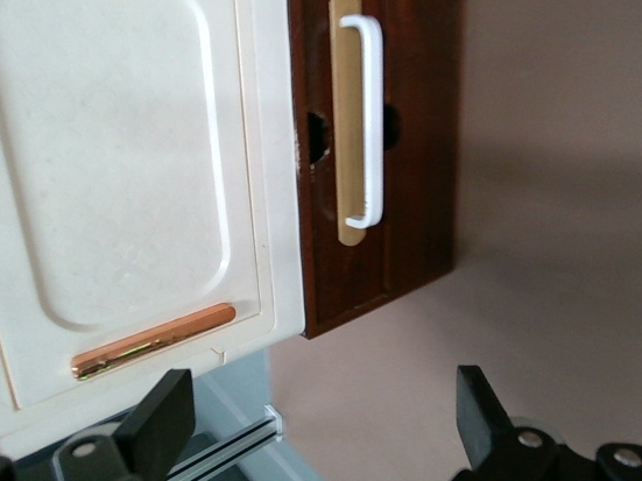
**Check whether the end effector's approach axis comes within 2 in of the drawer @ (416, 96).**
No

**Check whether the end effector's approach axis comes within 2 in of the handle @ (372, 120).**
No

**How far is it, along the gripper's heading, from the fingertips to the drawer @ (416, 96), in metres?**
0.272 m

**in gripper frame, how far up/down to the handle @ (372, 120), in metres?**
Up: 0.087 m

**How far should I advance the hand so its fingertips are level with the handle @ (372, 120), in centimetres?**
19.7 cm

